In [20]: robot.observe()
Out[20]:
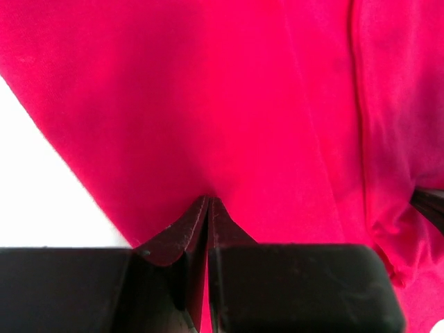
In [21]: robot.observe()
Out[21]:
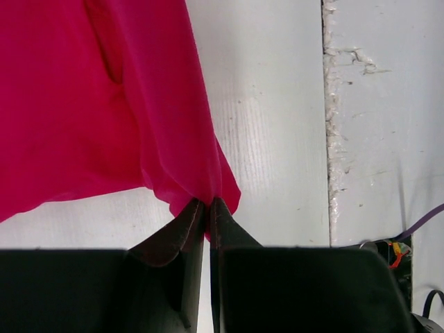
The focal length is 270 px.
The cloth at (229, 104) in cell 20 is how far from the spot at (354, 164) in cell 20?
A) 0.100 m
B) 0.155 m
A)

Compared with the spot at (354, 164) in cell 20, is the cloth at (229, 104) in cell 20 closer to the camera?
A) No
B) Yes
B)

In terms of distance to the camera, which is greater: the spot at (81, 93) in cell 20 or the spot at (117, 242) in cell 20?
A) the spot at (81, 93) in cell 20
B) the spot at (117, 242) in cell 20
B)

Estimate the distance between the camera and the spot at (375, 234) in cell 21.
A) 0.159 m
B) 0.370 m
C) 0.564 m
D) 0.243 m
B)

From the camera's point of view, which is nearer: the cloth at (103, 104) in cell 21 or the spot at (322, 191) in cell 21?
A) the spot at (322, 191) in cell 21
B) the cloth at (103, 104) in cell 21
B)

